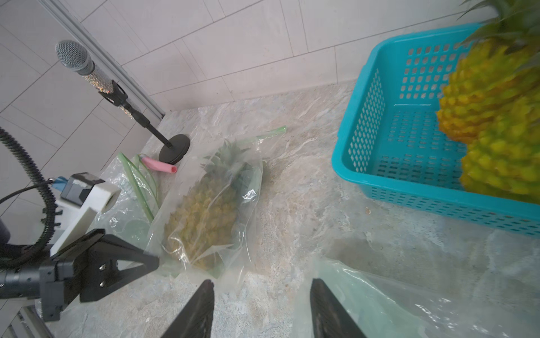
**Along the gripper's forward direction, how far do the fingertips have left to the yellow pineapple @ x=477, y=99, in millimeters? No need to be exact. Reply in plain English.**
The forward distance from the fingertips along the gripper's pointing direction to the yellow pineapple @ x=477, y=99 is 182 mm.

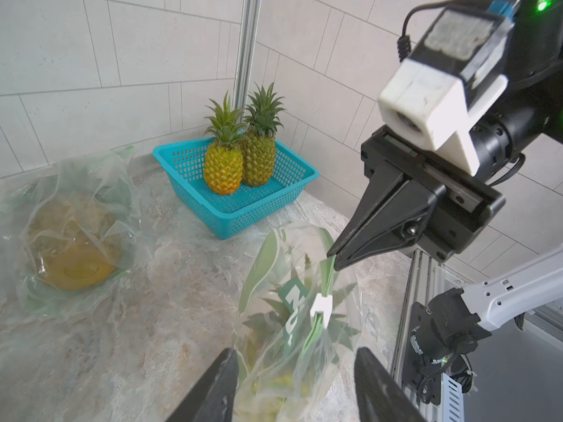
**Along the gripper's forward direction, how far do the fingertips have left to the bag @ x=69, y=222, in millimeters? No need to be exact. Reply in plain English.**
The forward distance from the fingertips along the gripper's pointing direction to the bag @ x=69, y=222 is 221 mm.

